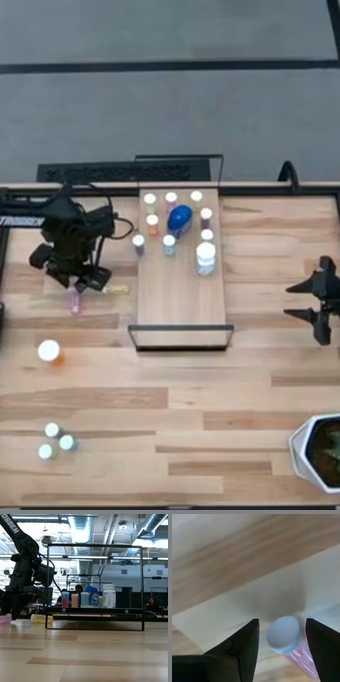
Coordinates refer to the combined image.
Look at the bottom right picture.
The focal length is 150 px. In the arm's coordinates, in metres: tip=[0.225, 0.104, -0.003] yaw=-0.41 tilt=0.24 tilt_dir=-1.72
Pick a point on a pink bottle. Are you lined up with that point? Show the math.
Pink bottle: pixel (291, 645)
Where the gripper would land: (282, 625)
Gap right in the picture ≈ 0.004 m
Gap up in the picture ≈ -0.004 m
Picture right, in the arm's axes = (cos(yaw), sin(yaw)) = (cos(-0.41), sin(-0.41)) = (0.917, -0.399)
Picture up, in the arm's axes = (-sin(yaw), cos(yaw)) = (0.399, 0.917)
Move = gap right * picture right + gap up * picture up = 0.004 * (0.917, -0.399) + (-0.004) * (0.399, 0.917) = (0.002, -0.005) m
New position = tip + move = (0.225, 0.104) + (0.002, -0.005) = (0.227, 0.099) m
Distance to move = sqrt(0.002^2 + (-0.005)^2) = 0.005 m
Lined up (within 0.02 m)? 0.005 < 0.02, so yes
